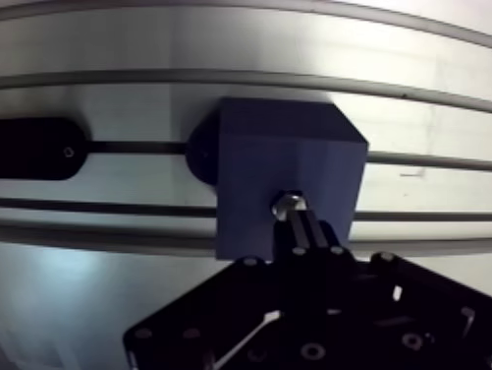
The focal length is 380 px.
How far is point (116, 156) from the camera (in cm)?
25.5
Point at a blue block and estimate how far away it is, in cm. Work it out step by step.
Pixel: (294, 148)
Edges: (218, 178), (360, 180)
Size in the image = sqrt((360 - 218)**2 + (180 - 178)**2) = 142 px
Physical size ~ 7.3 cm
Depth = focal length * physical size / size in the image = 380 * 7.3 / 142 = 19.5 cm
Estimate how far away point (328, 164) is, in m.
0.18
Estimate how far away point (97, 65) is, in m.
0.22
